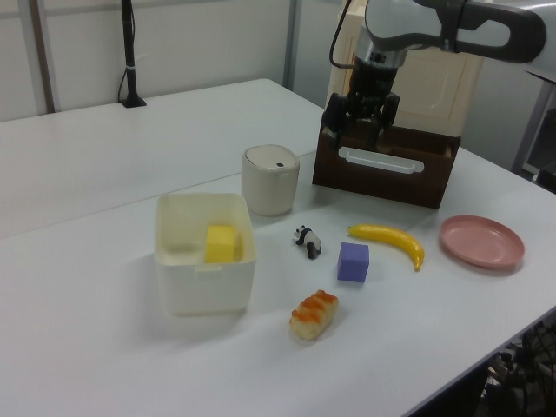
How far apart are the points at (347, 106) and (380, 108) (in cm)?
5.9
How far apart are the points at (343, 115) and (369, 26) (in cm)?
22.2
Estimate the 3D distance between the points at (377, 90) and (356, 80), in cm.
4.0
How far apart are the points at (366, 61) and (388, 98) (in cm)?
10.6
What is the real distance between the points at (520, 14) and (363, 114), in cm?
36.8
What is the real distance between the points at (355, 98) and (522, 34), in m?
0.343
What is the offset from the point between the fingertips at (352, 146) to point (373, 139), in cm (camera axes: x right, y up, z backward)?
4.2, 1.5, -1.2
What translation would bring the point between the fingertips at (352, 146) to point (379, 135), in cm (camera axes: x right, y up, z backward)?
5.2, 2.0, -0.3
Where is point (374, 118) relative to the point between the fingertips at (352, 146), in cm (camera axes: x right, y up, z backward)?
3.9, 4.9, 2.0
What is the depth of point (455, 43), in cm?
67.0
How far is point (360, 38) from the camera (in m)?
0.881
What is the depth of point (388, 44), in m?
0.744
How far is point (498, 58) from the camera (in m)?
0.647
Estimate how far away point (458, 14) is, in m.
0.659
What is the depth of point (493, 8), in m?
0.635
